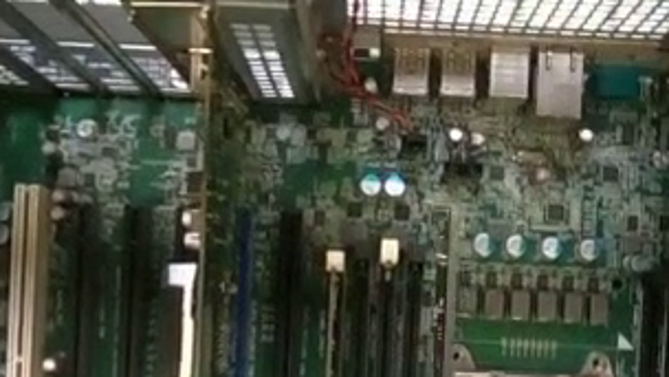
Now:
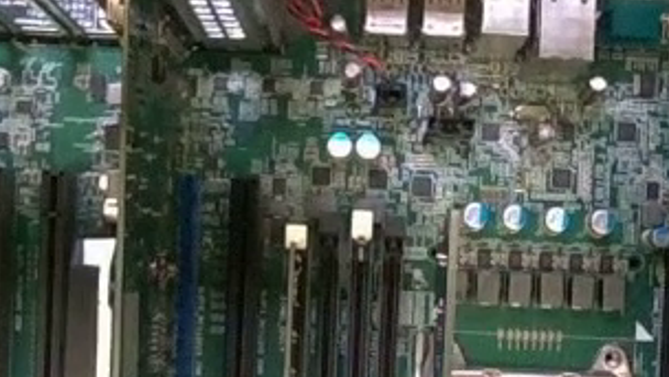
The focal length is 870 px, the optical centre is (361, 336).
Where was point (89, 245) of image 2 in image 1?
[174, 269]
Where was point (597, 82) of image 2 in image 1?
[585, 133]
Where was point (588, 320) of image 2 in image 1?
[578, 332]
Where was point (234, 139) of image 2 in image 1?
[283, 179]
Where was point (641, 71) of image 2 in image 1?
[623, 123]
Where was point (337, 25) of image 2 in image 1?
[370, 86]
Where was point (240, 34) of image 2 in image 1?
[291, 94]
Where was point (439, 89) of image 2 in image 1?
[453, 138]
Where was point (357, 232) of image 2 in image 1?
[385, 257]
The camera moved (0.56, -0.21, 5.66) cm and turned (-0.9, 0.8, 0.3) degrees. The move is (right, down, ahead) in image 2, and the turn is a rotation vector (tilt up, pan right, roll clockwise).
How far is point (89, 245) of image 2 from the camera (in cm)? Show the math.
Same point in image 1: (174, 269)
Lens distortion: small
With the camera's turn undone = (174, 269) rotated by (0.9, -0.8, -0.3) degrees = (161, 256)
Shift in x = 161 - 89 = 72 px
Pixels from centre = 161 - 361 = -200 px
Depth = (focal length · move right - pixels from centre · move ahead) / shift = (870 · 0.56 - (-200) · 5.66) / 72 = (487.2 - (-1132)) / 72 = 1619.2 / 72 = 22.5 cm
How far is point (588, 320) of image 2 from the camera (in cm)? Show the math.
Same point in image 1: (578, 332)
Lens distortion: small
With the camera's turn undone = (578, 332) rotated by (0.9, -0.8, -0.3) degrees = (565, 317)
Shift in x = 565 - 588 = -23 px
Pixels from centre = 565 - 361 = 204 px
Depth = (focal length · move right - pixels from centre · move ahead) / shift = (870 · 0.56 - 204 · 5.66) / (-23) = (487.2 - 1154.64) / (-23) = -667.44 / (-23) = 29.0 cm
